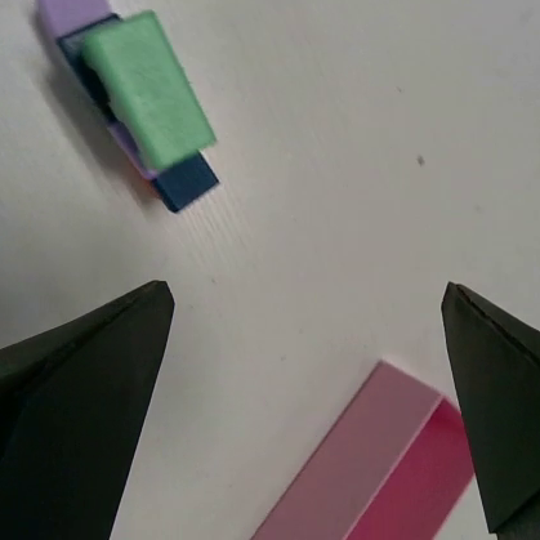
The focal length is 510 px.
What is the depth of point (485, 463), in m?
0.112
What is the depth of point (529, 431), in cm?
8.8
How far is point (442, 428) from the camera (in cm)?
40.3
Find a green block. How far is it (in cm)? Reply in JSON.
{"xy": [130, 56], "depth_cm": 20.1}
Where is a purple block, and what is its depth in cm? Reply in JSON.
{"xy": [67, 8], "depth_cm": 23.8}
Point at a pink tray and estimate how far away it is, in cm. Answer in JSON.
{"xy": [388, 472], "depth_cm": 32.2}
